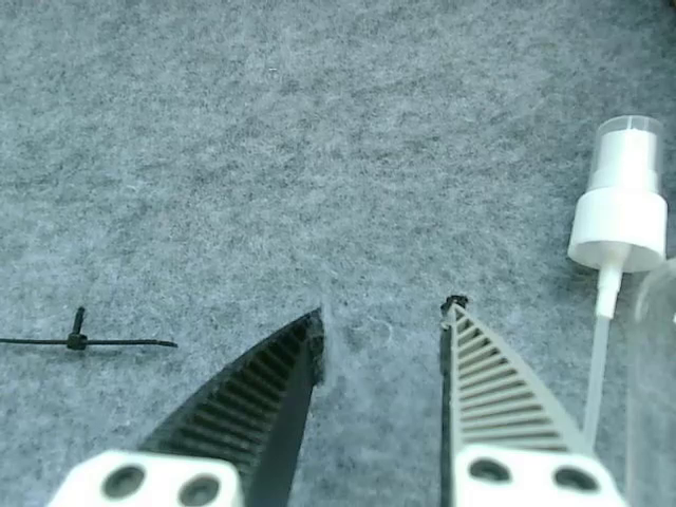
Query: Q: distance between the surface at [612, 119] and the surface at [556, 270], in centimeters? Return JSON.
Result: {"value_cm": 4.7}
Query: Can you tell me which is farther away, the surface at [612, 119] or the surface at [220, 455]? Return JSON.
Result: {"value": "surface at [612, 119]"}
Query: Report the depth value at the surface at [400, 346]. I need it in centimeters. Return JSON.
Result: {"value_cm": 14.3}
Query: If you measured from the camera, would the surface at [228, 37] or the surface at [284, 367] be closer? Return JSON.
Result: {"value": "surface at [284, 367]"}
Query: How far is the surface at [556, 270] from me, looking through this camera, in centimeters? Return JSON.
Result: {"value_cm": 14.3}
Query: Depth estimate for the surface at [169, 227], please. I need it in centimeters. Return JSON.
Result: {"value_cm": 16.7}
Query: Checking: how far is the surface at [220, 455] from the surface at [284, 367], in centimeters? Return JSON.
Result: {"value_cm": 3.0}
